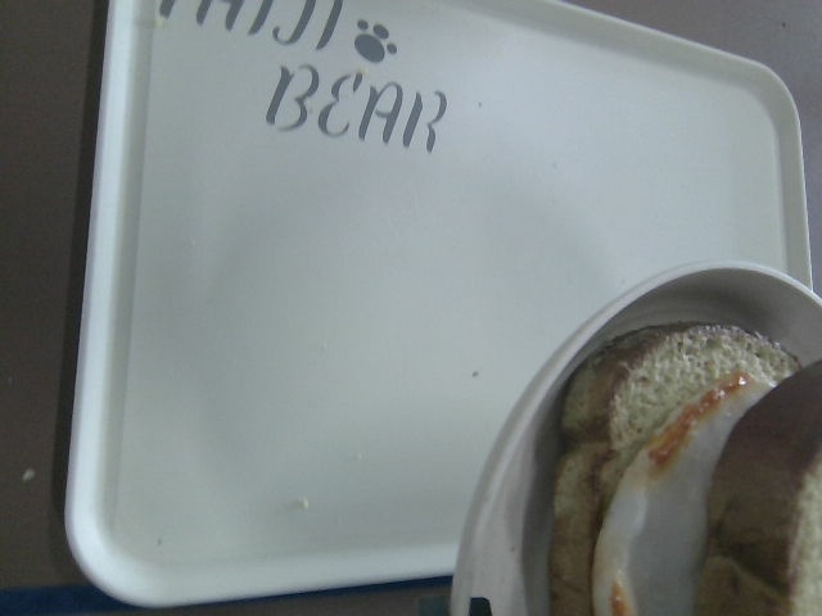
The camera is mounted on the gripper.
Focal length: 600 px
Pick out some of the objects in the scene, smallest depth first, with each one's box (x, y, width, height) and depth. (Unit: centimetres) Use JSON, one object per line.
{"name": "sandwich", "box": [548, 323, 251, 293], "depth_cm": 14.7}
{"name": "white tray", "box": [67, 0, 743, 604], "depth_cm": 25.9}

